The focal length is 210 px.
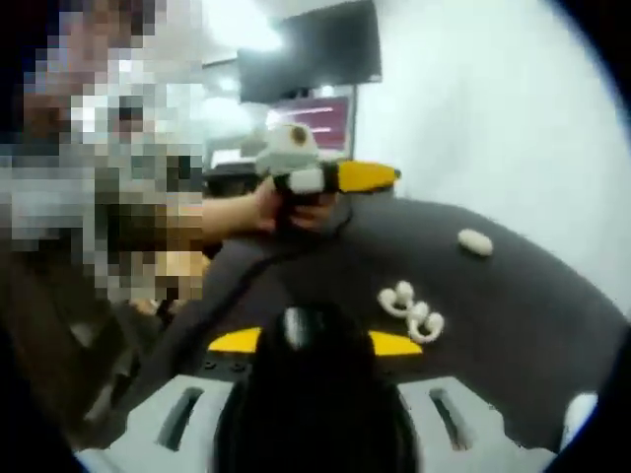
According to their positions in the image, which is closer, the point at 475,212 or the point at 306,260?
the point at 306,260

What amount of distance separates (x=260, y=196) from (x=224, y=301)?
15.1 centimetres

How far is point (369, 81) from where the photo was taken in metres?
0.490

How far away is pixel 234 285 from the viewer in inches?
6.79

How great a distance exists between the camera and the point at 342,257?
0.763 ft

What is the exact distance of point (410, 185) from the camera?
1.094 m

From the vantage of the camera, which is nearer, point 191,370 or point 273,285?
point 191,370

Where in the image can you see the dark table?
(513,304)

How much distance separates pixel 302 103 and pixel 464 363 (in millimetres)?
870

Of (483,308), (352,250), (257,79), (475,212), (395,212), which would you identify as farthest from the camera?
(257,79)

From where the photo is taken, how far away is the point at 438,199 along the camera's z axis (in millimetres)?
839

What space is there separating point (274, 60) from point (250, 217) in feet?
2.504

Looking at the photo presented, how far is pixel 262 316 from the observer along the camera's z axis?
0.138 m

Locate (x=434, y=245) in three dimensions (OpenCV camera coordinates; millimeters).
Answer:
(176, 12, 276)

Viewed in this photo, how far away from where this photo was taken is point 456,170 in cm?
67.4

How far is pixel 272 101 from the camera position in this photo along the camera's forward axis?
0.753m

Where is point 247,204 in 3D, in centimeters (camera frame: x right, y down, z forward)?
(-9.2, -4.6, 27.1)

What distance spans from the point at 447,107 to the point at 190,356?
1.054m
